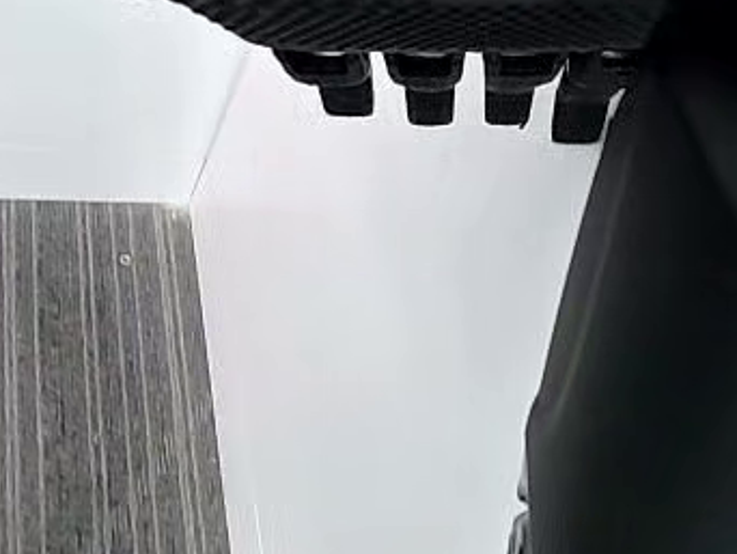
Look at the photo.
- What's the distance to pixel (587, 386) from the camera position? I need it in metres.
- 0.062 m
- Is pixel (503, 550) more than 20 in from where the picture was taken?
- no
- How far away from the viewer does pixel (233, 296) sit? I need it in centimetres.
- 59.5 cm
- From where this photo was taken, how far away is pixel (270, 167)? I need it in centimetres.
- 49.6 cm
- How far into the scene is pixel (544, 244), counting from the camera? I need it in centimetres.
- 22.5 cm
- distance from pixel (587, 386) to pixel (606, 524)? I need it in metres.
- 0.013 m
